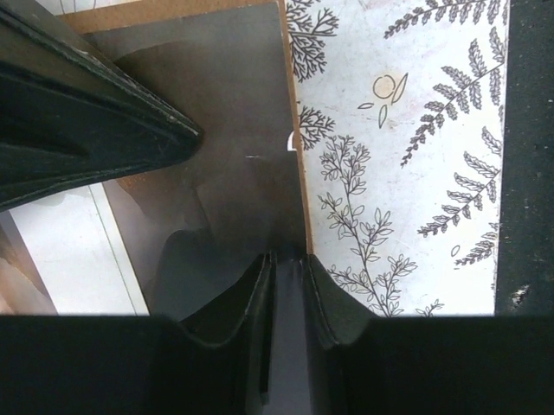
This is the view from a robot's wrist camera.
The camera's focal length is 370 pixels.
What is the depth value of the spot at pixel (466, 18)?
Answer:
about 11.2 centimetres
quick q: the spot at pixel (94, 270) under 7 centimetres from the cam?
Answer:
no
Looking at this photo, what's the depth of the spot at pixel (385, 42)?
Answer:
about 11.9 centimetres
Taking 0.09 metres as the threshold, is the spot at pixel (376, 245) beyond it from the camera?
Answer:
yes
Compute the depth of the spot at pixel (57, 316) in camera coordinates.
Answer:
about 3.5 centimetres
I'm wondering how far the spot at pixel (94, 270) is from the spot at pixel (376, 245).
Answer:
about 12.7 centimetres
